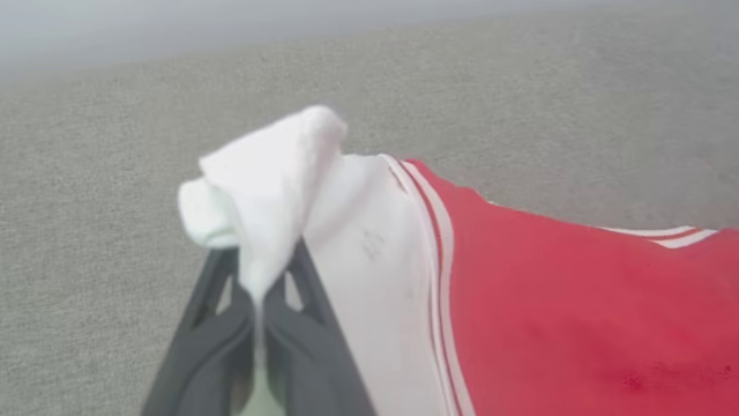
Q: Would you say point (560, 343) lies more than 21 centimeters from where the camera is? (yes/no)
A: Yes
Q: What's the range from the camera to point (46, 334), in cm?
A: About 24.7 centimeters
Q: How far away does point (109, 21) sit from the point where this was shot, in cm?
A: About 51.0 centimeters
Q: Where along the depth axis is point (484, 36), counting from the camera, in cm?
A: About 44.8 centimeters
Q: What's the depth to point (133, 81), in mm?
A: About 370 millimeters
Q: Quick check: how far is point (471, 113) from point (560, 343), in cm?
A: About 16.3 centimeters
